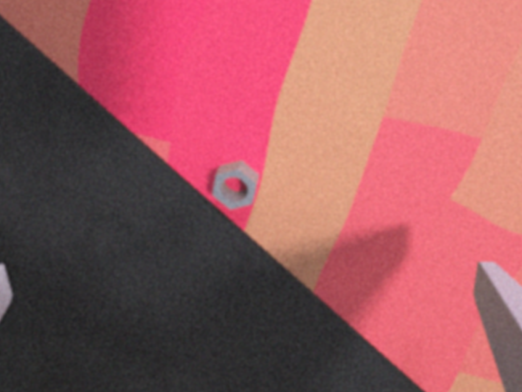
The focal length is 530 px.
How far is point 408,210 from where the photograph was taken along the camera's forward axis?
12.8cm

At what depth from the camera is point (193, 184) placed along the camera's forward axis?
13.2 cm

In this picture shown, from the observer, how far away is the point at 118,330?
0.511 feet

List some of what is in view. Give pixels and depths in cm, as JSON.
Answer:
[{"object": "nut", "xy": [231, 195], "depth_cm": 13.0}]

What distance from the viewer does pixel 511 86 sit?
0.110m

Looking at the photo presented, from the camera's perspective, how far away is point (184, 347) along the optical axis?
156 mm

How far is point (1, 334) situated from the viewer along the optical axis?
0.530ft
